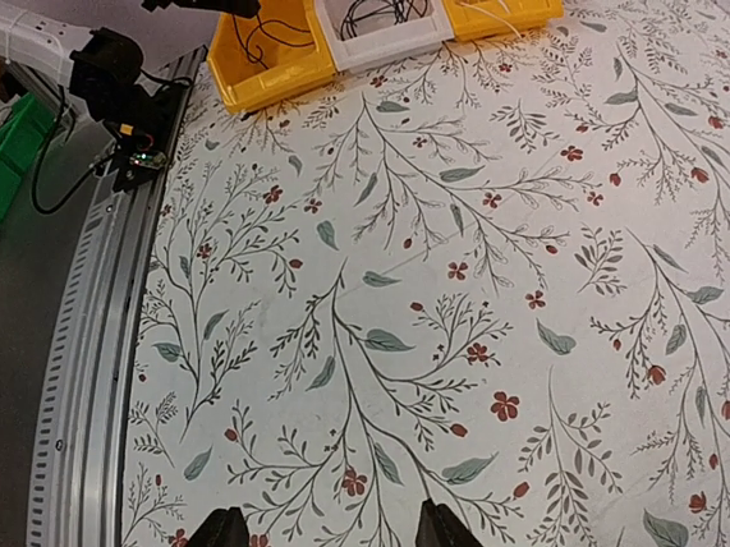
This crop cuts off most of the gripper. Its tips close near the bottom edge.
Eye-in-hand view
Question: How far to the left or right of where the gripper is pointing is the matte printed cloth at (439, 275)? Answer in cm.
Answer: right: 7.5 cm

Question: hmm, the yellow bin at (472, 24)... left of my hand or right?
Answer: right

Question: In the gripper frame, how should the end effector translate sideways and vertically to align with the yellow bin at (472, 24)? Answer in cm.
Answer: right: 14.3 cm, up: 18.3 cm

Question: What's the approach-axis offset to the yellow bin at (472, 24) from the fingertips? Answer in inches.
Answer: 14.1 in

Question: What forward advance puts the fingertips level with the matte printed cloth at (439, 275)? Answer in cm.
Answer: 19.5 cm

